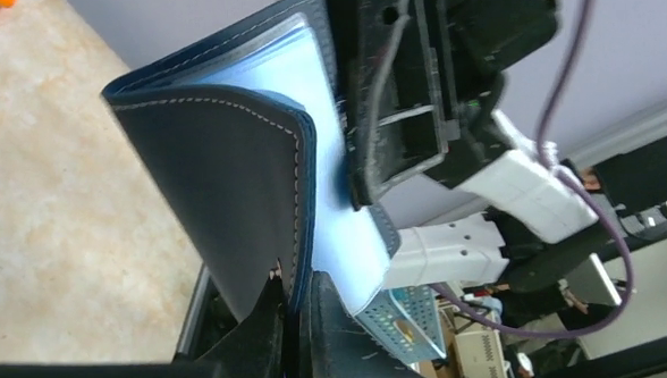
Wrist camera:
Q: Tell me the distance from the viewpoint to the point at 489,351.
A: around 2988 millimetres
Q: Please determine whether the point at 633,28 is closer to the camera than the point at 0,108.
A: no
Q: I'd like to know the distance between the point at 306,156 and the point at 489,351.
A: around 3190 millimetres
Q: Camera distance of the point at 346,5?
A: around 203 millimetres
